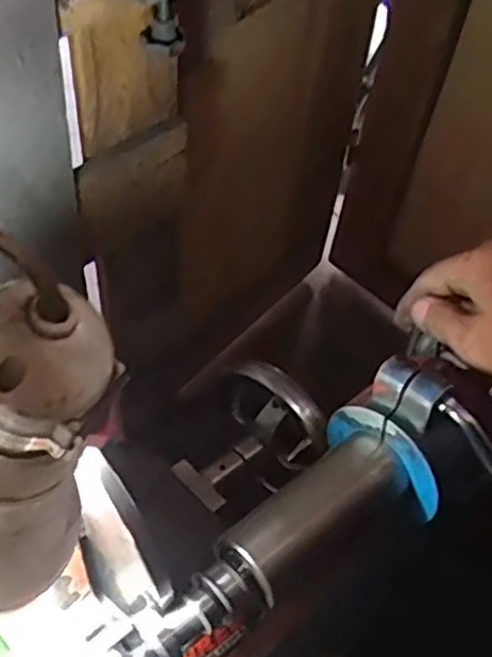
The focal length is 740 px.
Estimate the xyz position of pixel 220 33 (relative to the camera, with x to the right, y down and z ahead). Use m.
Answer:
(-0.033, -0.341, 0.940)

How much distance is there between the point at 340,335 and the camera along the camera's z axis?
1466mm

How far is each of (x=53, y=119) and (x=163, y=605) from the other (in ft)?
1.294

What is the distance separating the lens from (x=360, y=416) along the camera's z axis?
425 mm

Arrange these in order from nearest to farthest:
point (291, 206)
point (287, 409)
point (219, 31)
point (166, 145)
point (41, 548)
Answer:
point (41, 548) → point (287, 409) → point (166, 145) → point (219, 31) → point (291, 206)

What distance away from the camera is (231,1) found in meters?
0.908

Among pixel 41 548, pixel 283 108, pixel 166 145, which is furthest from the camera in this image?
pixel 283 108

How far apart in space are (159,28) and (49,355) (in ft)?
1.680

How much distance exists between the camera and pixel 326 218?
5.015 ft

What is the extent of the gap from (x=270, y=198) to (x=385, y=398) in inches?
40.61

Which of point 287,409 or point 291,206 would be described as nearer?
point 287,409

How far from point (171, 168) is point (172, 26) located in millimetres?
157

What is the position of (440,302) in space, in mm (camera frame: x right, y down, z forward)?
(114, -13, 457)

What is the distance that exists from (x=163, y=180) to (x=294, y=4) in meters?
0.500

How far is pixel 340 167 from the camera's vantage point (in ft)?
4.669

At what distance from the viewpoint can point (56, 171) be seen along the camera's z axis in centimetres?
62.1

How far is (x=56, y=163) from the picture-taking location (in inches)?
24.28

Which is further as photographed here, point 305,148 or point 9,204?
point 305,148

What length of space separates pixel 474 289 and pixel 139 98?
37.8cm

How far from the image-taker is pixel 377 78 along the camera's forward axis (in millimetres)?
1461

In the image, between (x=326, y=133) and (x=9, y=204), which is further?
(x=326, y=133)

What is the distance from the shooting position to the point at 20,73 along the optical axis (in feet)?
1.811

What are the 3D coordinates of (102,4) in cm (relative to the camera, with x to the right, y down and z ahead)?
(-11.1, -24.3, 60.3)
